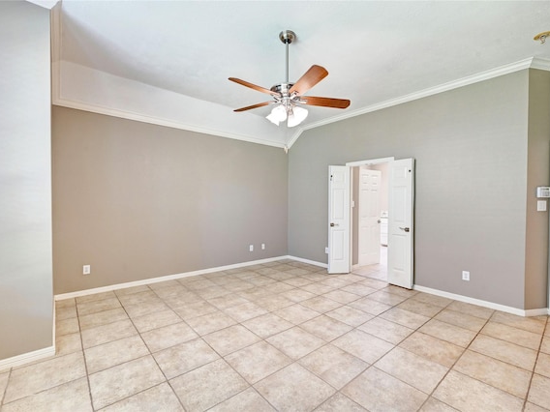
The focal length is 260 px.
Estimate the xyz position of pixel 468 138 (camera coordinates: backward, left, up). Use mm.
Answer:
(-3459, -2672, 931)

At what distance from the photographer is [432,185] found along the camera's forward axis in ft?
12.5

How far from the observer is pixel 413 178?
400 centimetres

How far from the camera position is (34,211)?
2278 mm

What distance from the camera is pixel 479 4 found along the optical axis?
2181 millimetres

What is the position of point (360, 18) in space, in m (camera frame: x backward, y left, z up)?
(-2.42, -0.82, 1.78)

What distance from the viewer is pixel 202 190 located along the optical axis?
16.0 feet

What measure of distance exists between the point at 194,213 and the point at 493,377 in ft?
14.6

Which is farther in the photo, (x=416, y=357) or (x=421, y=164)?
(x=421, y=164)

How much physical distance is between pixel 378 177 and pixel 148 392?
216 inches

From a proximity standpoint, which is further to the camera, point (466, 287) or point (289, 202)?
point (289, 202)

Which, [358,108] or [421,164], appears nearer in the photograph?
[421,164]

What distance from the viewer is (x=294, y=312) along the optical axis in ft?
10.6

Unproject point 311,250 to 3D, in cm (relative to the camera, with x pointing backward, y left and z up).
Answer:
(-570, -82, -98)

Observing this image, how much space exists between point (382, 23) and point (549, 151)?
2.64 m

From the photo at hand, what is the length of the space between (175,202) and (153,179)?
527 millimetres

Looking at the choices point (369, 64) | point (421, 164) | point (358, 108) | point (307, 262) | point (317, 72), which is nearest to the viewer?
point (317, 72)

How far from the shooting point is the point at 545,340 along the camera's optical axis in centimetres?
250

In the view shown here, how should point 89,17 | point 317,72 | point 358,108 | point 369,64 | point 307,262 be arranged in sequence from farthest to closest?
point 307,262 > point 358,108 > point 369,64 > point 89,17 > point 317,72

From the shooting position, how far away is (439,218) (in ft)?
12.3

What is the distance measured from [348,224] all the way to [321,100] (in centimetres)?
293

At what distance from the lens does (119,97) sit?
12.8ft

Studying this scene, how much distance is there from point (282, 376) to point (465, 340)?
193cm
